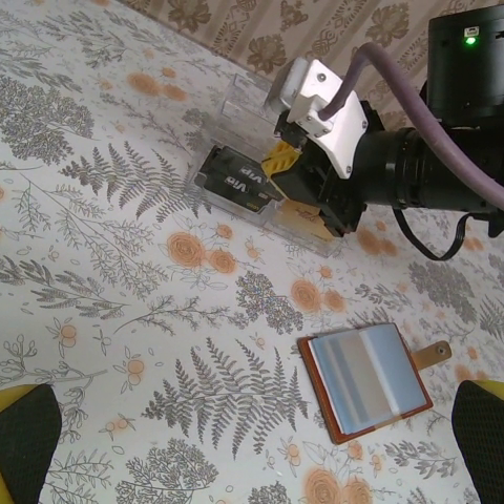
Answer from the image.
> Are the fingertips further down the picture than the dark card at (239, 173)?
Yes.
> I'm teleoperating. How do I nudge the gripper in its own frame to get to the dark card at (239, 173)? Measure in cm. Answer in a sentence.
The TCP reaches the dark card at (239, 173) after a tool-frame translation of 1cm to the left, 5cm down and 37cm forward.
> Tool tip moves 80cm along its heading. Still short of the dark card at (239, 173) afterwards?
No
